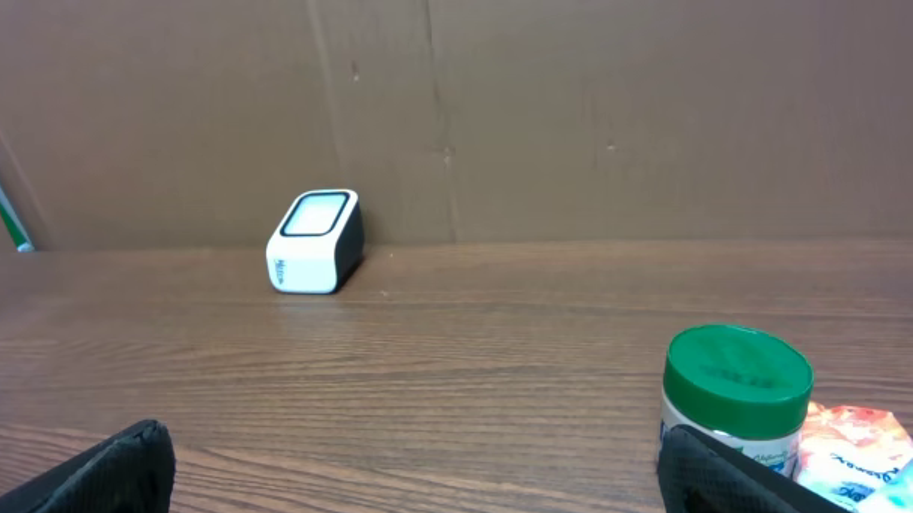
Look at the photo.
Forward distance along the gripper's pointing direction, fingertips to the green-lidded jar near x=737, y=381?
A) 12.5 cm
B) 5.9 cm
A)
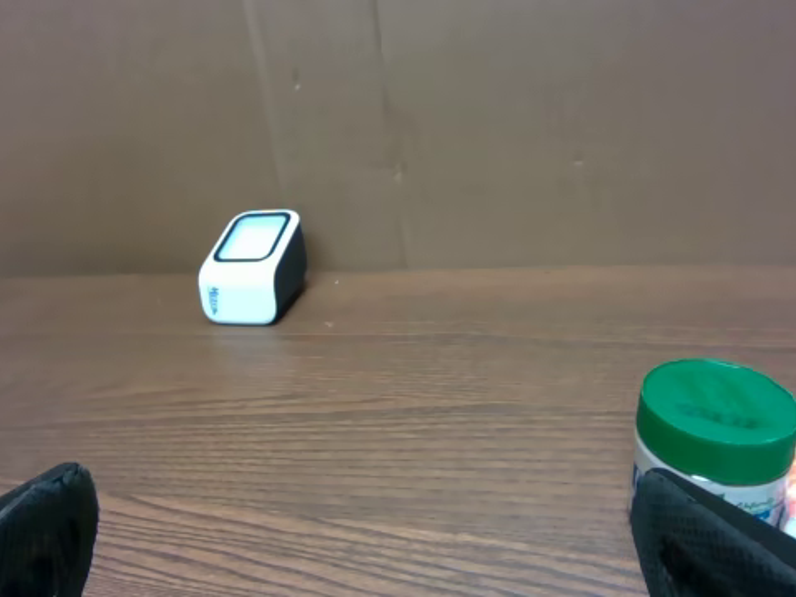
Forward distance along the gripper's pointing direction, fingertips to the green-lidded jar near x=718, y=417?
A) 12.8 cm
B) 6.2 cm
A)
